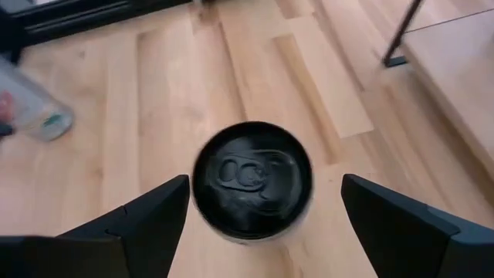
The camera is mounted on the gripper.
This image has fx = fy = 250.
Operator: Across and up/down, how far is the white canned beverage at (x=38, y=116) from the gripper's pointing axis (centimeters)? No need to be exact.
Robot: 25 cm to the left / 2 cm down.
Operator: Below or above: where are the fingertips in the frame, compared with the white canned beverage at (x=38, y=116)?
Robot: Below.
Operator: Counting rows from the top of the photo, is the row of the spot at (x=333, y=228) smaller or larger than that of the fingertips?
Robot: Larger.
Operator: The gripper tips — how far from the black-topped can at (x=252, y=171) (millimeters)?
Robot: 12 mm.
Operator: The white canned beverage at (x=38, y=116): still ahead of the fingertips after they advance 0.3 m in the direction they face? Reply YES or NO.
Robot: NO.
